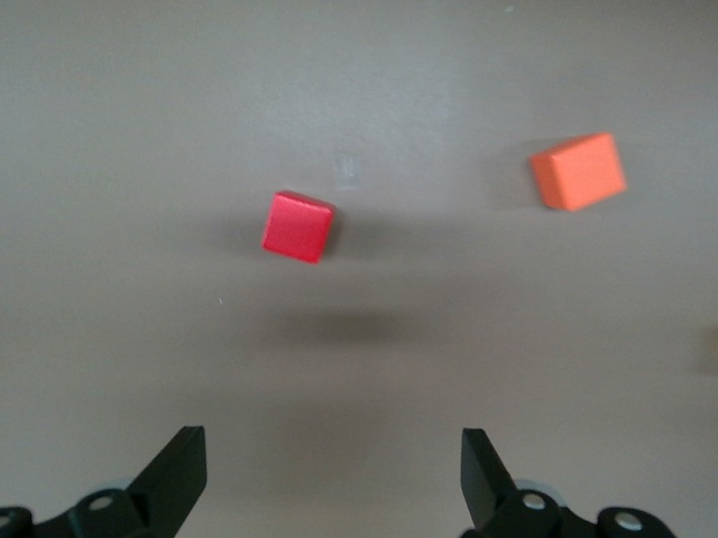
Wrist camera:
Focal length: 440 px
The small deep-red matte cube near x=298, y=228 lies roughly 23.0 cm from the fingertips.
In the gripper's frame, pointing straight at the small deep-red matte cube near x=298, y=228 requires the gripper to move up.
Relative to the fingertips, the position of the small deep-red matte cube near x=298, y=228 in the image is higher.
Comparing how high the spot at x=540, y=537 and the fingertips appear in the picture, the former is lower.
